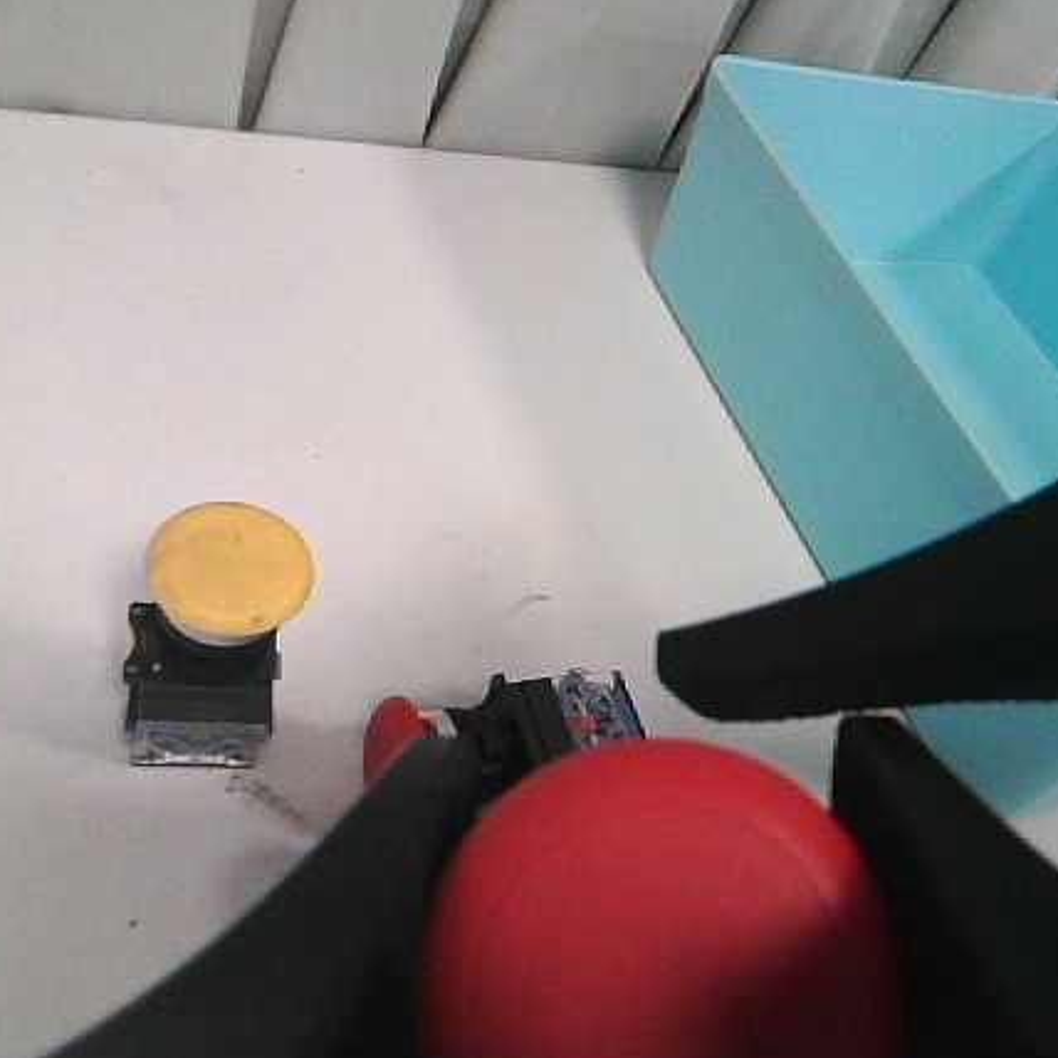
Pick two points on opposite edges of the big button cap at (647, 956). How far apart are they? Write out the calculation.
Physical span: about 3.7 cm
Opposite edges: (423, 956), (891, 956)
Apparent span = 891 - 423 = 468 px
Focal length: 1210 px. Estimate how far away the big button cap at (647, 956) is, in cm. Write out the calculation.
Distance = focal length * physical span / apparent span = 1210 * 3.7 / 468 = 9.6 cm
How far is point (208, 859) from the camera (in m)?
0.31
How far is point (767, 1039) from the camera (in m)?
0.09
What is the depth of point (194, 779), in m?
0.32
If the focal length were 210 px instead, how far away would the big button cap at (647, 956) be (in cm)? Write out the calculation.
Distance = focal length * physical span / apparent span = 210 * 3.7 / 468 = 1.7 cm
